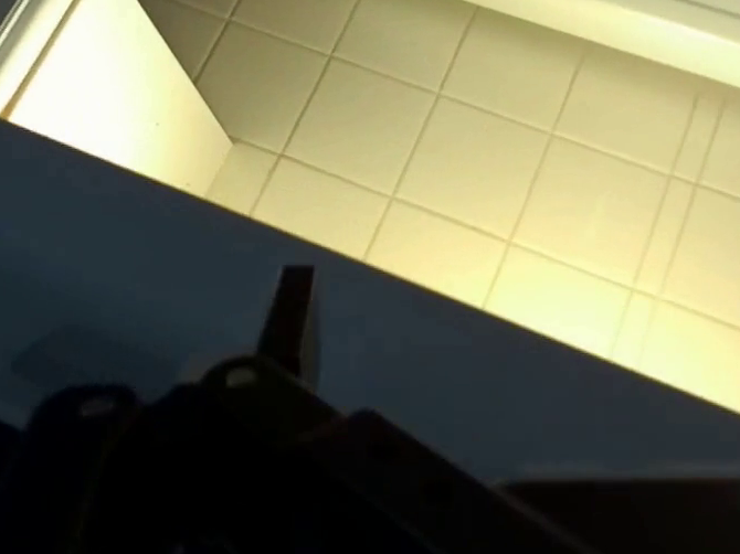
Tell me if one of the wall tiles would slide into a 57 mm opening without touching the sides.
no
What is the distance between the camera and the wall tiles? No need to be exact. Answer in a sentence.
Looking through the camera, the wall tiles are about 775 mm away.
